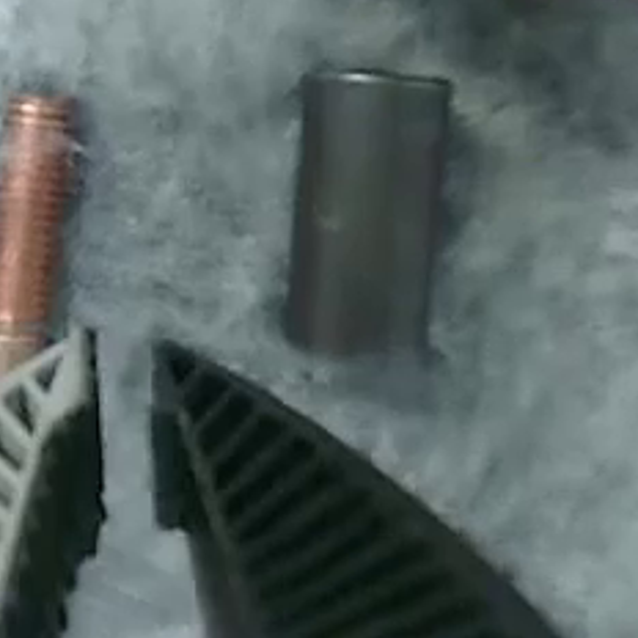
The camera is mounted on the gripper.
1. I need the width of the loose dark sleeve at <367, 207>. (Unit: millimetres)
19 mm
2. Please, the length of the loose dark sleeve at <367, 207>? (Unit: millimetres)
34 mm
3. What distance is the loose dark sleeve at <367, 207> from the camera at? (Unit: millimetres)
149 mm
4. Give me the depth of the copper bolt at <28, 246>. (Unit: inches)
5.9 in
